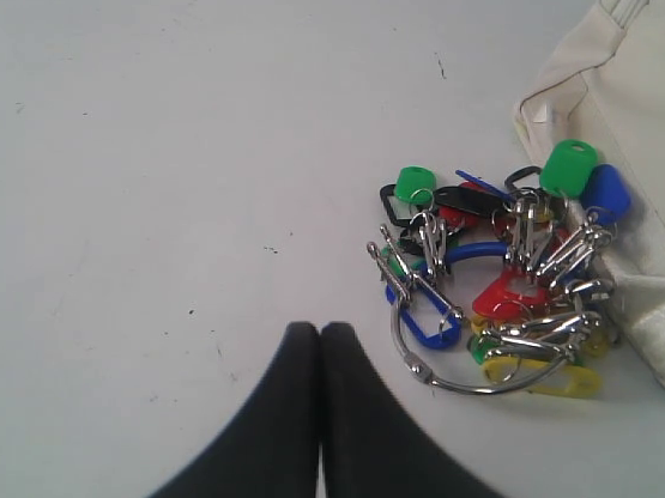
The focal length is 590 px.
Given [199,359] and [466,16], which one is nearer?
[199,359]

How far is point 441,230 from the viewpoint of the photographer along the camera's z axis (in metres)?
0.318

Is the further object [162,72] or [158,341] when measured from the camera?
[162,72]

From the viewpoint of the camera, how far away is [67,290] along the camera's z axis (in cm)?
30.7

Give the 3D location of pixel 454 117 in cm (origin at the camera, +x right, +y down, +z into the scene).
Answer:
(8.6, -9.2, 41.4)

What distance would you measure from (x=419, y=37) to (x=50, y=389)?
390mm

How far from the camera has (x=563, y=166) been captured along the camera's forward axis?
0.307 metres

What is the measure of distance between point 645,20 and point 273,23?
310 mm

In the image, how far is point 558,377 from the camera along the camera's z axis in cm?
25.7

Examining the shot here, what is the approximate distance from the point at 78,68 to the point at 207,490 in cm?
48.9

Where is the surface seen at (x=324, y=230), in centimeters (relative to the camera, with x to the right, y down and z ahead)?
(-0.5, -1.1, 33.6)

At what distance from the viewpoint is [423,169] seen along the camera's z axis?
350 millimetres

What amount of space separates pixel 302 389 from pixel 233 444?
17 mm

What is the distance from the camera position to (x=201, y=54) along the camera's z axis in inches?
19.24

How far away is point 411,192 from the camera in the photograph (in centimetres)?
33.6

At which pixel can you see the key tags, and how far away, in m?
(503, 280), 0.289 m

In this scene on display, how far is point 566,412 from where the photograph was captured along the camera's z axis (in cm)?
25.9

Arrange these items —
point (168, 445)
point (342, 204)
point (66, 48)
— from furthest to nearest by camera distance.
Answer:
point (66, 48)
point (342, 204)
point (168, 445)
